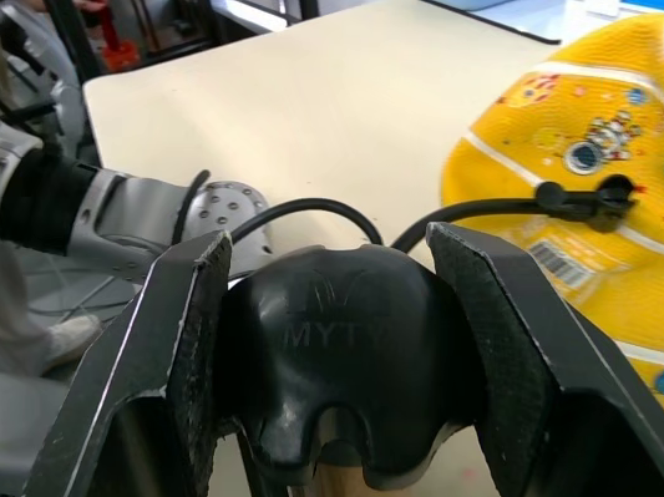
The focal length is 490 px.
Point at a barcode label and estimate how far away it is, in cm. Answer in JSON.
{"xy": [562, 265], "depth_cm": 21.3}
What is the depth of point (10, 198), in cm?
26.8
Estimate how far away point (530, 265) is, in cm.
7.1
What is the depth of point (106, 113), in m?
0.635
